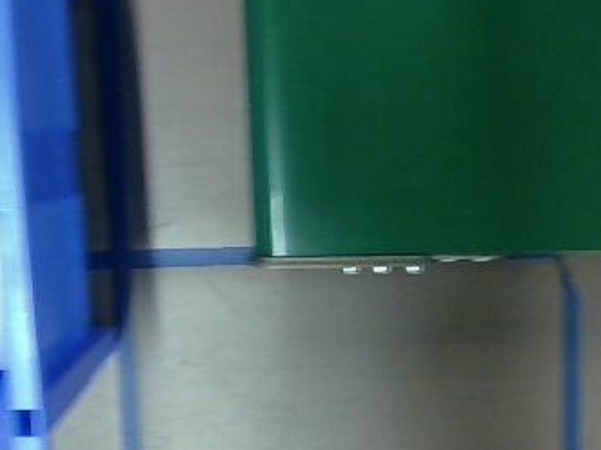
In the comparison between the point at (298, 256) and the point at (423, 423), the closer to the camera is the point at (298, 256).
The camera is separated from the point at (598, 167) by 39.1cm.
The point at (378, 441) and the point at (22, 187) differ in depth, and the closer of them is the point at (22, 187).
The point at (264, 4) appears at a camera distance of 38.0cm.
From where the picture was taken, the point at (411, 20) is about 38.2cm away.
